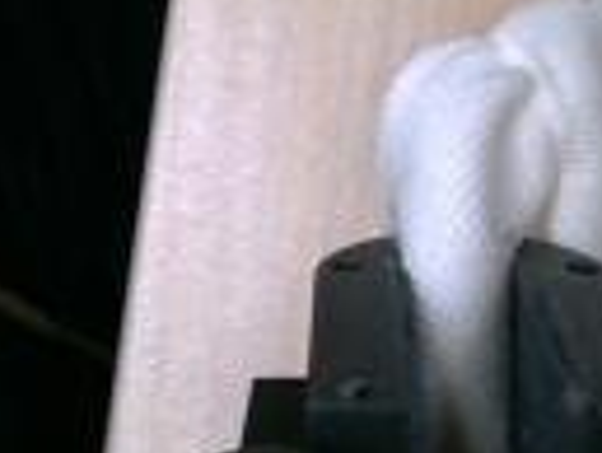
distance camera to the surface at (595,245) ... 95 mm
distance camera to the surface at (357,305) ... 83 mm
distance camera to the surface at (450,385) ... 89 mm
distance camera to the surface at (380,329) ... 79 mm
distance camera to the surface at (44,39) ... 253 mm
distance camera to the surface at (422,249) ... 91 mm
